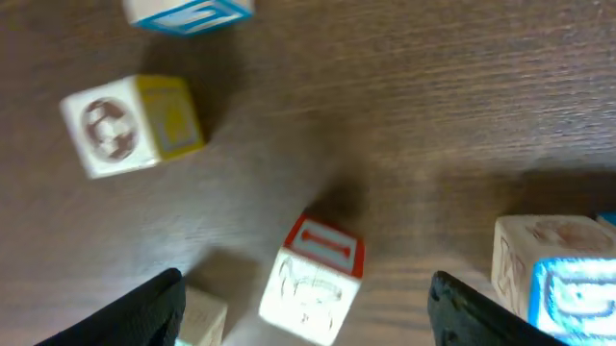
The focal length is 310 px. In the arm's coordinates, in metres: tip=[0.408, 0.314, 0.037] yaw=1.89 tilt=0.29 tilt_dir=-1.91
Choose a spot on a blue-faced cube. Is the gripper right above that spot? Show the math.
Blue-faced cube: at (563, 289)
Going straight down, the gripper lands at: (311, 270)
Gap right in the image ≈ 0.072 m
Gap up in the image ≈ 0.005 m, after correcting for the viewing angle (in raw pixels, the point is below the landing spot)
Image right, in the arm's axes = (cos(yaw), sin(yaw)) = (cos(1.89), sin(1.89)) = (-0.314, 0.949)
Image up, in the arm's axes = (-sin(yaw), cos(yaw)) = (-0.949, -0.314)
Move = gap right · image right + gap up · image up = 0.072 · (-0.314, 0.949) + 0.005 · (-0.949, -0.314) = (-0.027, 0.067) m
Target = tip + move = (0.408, 0.314) + (-0.027, 0.067) = (0.381, 0.381) m
Distance to move = √((-0.027)² + 0.067²) = 0.072 m
Lined up (within 0.02 m)? 0.072 ≥ 0.02, so no
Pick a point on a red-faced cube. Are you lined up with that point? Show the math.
Red-faced cube: at (326, 244)
Going straight down, the gripper lands at: (311, 270)
Gap right in the image ≈ 0.003 m
Gap up in the image ≈ 0.002 m
Image right, in the arm's axes = (cos(yaw), sin(yaw)) = (cos(1.89), sin(1.89)) = (-0.314, 0.949)
Image up, in the arm's axes = (-sin(yaw), cos(yaw)) = (-0.949, -0.314)
Move = gap right · image right + gap up · image up = 0.003 · (-0.314, 0.949) + 0.002 · (-0.949, -0.314) = (-0.003, 0.002) m
Target = tip + move = (0.408, 0.314) + (-0.003, 0.002) = (0.405, 0.316) m
Distance to move = √((-0.003)² + 0.002²) = 0.004 m
Lined up (within 0.02 m)? 0.004 < 0.02, so yes
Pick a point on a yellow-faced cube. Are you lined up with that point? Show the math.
Yellow-faced cube: at (130, 126)
Going straight down, the gripper lands at: (311, 270)
Gap right in the image ≈ -0.062 m
Gap up in the image ≈ 0.046 m
Image right, in the arm's axes = (cos(yaw), sin(yaw)) = (cos(1.89), sin(1.89)) = (-0.314, 0.949)
Image up, in the arm's axes = (-sin(yaw), cos(yaw)) = (-0.949, -0.314)
Move = gap right · image right + gap up · image up = -0.062 · (-0.314, 0.949) + 0.046 · (-0.949, -0.314) = (-0.024, -0.073) m
Target = tip + move = (0.408, 0.314) + (-0.024, -0.073) = (0.384, 0.241) m
Distance to move = √((-0.024)² + (-0.073)²) = 0.077 m
Lined up (within 0.02 m)? 0.077 ≥ 0.02, so no
